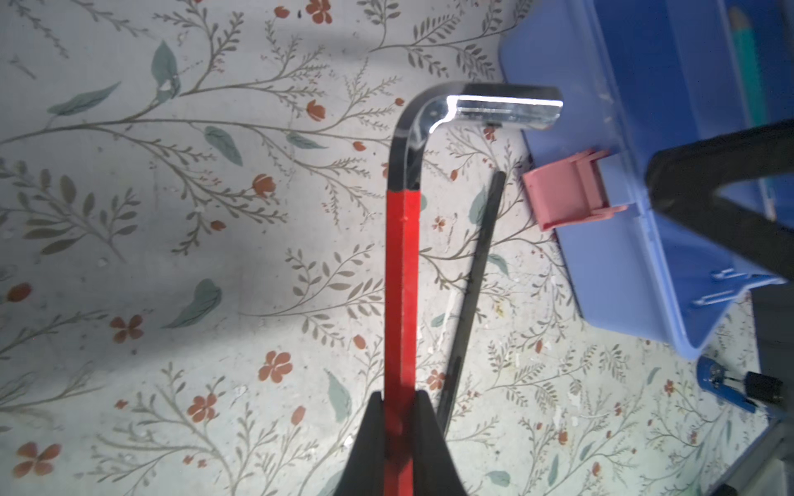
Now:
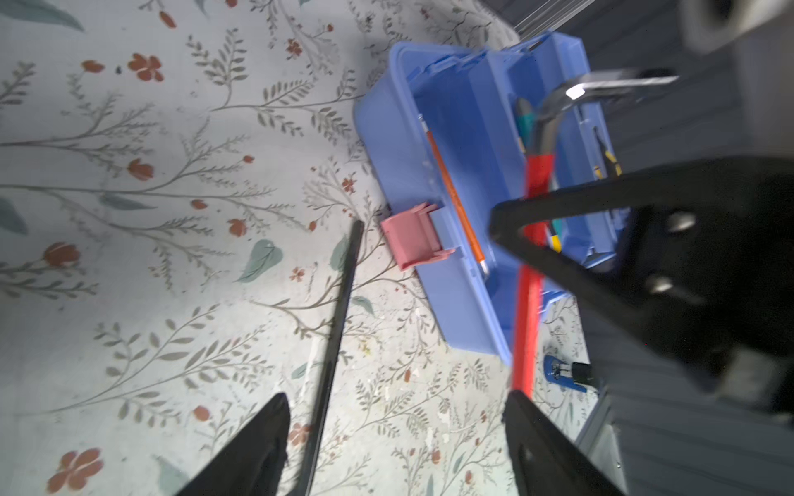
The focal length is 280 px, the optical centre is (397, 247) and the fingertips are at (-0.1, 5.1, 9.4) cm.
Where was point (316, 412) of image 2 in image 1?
[452, 363]
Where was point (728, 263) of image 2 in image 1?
out of view
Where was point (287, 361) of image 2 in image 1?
[427, 309]
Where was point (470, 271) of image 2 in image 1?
[647, 234]
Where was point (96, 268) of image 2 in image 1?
[286, 199]
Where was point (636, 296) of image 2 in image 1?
out of view
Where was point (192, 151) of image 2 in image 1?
[354, 93]
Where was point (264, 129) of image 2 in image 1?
[413, 70]
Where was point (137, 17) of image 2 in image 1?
out of view
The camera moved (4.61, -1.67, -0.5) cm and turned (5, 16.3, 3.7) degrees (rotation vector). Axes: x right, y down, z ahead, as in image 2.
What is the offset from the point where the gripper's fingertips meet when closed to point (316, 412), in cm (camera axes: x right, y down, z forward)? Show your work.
Match in image 1: (452, 363)
Lens distortion: small
With the camera's turn undone = (452, 363) rotated by (-5, -16.3, -3.7) degrees = (381, 389)
Disparity in x = 381 − 316 = 65 px
Pixels from centre = 381 − 397 = -16 px
Depth = (focal length × move right − pixels from centre × move ahead) / disparity = (280 × 4.61 − (-16) × (-0.5)) / 65 = (1290.8 − 8) / 65 = 1282.8 / 65 = 19.7 cm
Right of the camera ≈ -5.7 cm
Down from the camera ≈ 10.9 cm
Offset = (right, down, depth) − fingertips = (-5.7, 10.9, 19.7) − (-0.1, 5.1, 9.4) = (-5.6, 5.8, 10.3) cm
Between the fingers? no
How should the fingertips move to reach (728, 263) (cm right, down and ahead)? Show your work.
Match in image 1: out of view, so can't triangulate
Estimated depth ≈ 8.7 cm
Right of the camera = (x − centre x) × depth / focal length = (728 − 397) × 8.7 / 280 = 10.3 cm
Down from the camera = (y − centre y) × depth / focal length = (263 − 247) × 8.7 / 280 = 0.5 cm
Offset = (right, down, depth) − fingertips = (10.3, 0.5, 8.7) − (-0.1, 5.1, 9.4) = (10.4, -4.6, -0.7) cm
Between the fingers? no
